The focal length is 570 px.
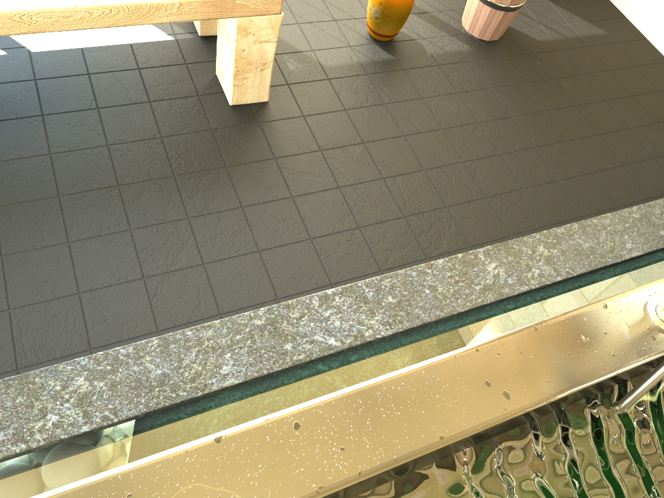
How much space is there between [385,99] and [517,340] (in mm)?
1473

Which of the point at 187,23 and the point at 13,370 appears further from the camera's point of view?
the point at 187,23

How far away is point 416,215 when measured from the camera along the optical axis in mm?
1765

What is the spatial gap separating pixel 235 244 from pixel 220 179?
0.23 meters

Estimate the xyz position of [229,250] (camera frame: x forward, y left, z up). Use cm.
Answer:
(157, 28, -3)

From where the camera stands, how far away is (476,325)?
1572mm

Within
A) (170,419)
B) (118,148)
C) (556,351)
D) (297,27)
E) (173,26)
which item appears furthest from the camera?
(297,27)

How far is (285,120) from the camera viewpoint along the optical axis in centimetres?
188

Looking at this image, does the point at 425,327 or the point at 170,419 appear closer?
the point at 170,419

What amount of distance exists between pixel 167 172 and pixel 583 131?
59.6 inches

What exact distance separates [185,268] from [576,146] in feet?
4.81

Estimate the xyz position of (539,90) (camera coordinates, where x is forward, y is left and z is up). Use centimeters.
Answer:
(224, -81, 58)

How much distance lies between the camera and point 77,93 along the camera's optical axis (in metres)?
1.77

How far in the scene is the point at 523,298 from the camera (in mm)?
1654

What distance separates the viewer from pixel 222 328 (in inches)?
53.2

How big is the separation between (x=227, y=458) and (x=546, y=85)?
2.12m

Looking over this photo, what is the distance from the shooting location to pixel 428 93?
82.7 inches

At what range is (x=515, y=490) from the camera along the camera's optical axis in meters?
0.72

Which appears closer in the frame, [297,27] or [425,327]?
[425,327]

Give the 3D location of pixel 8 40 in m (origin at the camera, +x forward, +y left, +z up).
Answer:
(1.84, 1.03, 0.64)

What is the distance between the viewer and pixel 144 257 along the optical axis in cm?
150

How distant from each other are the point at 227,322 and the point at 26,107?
0.94m

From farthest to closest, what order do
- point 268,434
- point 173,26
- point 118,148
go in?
point 173,26
point 118,148
point 268,434
